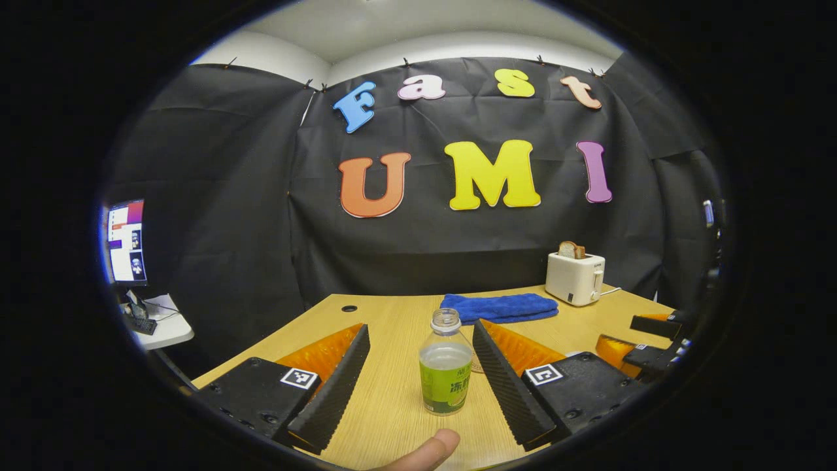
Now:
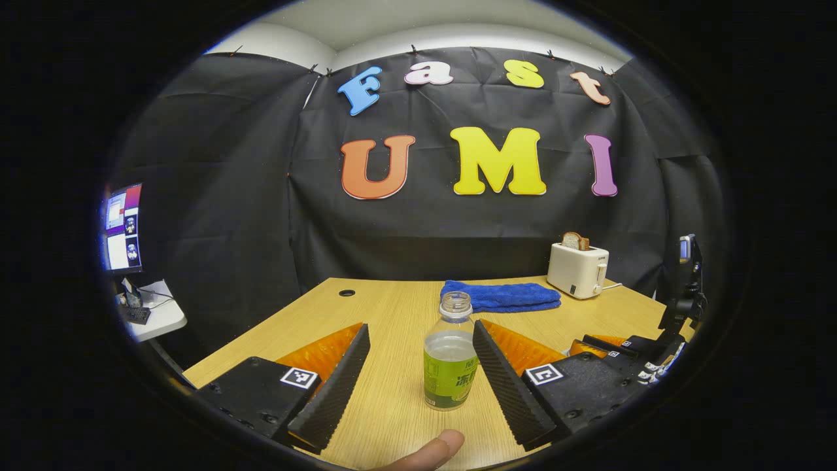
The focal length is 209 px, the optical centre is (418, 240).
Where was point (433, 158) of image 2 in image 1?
[429, 175]
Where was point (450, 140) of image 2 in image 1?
[445, 156]
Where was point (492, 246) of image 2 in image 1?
[489, 259]
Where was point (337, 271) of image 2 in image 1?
[339, 288]
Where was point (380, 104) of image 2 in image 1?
[376, 121]
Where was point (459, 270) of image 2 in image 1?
[458, 284]
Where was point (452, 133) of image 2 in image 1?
[446, 149]
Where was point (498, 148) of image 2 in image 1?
[492, 161]
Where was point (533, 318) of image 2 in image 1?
[531, 327]
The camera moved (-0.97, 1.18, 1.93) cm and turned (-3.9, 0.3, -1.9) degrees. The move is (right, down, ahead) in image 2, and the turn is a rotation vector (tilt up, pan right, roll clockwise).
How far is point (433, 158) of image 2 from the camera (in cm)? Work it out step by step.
In image 1: (429, 175)
Lens distortion: too large to triangulate
Depth by eye ≈ 67.4 cm
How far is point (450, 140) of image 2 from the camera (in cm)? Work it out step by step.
In image 1: (445, 156)
Lens distortion: too large to triangulate
Depth by eye ≈ 65.0 cm
